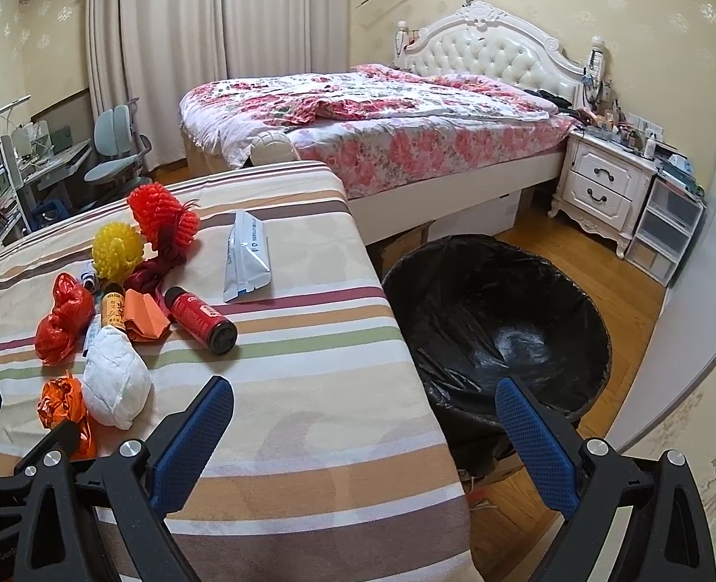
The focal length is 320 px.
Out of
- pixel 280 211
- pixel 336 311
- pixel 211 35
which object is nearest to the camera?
pixel 336 311

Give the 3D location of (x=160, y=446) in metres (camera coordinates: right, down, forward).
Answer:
(-0.053, 0.041, 0.067)

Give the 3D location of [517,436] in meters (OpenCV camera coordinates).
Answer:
(0.052, 0.048, 0.089)

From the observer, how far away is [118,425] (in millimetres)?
134

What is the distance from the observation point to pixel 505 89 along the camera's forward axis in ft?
4.585

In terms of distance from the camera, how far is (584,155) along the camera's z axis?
1.294 metres

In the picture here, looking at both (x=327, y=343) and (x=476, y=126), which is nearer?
(x=327, y=343)

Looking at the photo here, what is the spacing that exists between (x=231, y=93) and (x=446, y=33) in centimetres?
174.1

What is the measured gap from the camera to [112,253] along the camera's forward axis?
0.209 m

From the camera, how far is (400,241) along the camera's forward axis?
110.6cm

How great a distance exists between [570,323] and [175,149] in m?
3.050

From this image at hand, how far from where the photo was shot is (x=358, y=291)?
24.3cm

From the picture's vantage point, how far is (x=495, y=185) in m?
1.213

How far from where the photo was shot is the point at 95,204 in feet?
6.201

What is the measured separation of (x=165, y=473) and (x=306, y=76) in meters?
2.438

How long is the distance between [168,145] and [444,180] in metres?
2.510

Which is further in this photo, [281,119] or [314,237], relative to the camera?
[281,119]

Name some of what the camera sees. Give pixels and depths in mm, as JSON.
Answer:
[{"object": "table", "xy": [311, 424], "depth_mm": 161}, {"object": "black-lined bin", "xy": [495, 324], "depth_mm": 436}, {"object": "white nightstand", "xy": [600, 187], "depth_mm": 1287}, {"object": "floral cover", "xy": [389, 116], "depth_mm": 818}]
